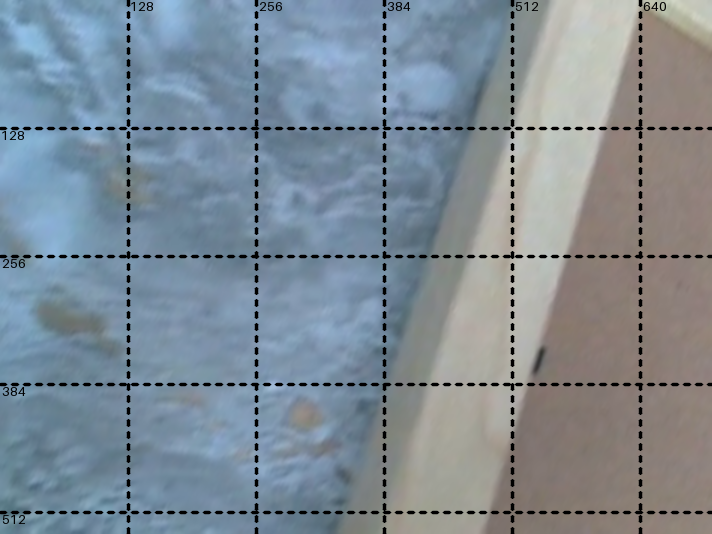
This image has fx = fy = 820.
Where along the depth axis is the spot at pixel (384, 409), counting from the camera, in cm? ~12.0 cm
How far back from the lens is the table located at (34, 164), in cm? ~10.9 cm
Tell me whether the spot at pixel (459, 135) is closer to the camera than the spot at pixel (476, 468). nope
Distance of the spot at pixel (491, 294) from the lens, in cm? ~11.6 cm
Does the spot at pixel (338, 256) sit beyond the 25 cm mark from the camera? nope
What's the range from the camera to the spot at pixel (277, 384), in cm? ~11.7 cm
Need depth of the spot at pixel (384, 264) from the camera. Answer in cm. ~12.6 cm
